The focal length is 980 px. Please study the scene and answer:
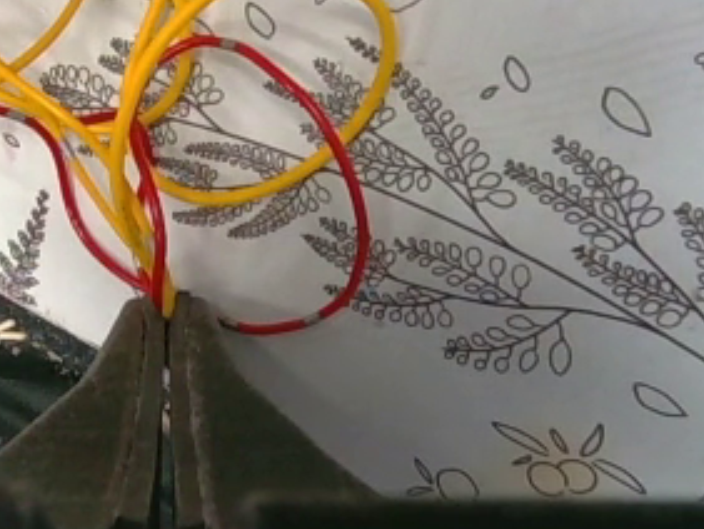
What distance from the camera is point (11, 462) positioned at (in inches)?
3.29

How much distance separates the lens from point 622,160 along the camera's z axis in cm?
12.3

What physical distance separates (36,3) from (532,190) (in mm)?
78

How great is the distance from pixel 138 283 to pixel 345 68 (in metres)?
0.049

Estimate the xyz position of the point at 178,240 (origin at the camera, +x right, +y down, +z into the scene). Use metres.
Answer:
(-0.026, -0.004, 0.148)

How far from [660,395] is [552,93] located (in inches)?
1.58

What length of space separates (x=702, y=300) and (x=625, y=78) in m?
0.028

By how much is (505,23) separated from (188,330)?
0.179 feet

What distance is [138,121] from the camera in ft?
0.461

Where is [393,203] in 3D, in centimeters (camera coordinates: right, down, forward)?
(0.5, -0.8, 13.4)

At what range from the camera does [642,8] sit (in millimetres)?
116

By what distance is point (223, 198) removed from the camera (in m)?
0.142

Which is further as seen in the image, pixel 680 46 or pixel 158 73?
pixel 158 73

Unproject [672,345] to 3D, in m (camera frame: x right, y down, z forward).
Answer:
(0.038, 0.010, 0.128)

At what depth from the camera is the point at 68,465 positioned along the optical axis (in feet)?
0.270

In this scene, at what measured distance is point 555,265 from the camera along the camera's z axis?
13.0cm

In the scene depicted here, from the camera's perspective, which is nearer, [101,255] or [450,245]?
[450,245]

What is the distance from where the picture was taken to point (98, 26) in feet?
0.459

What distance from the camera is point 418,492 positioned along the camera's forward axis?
148 millimetres
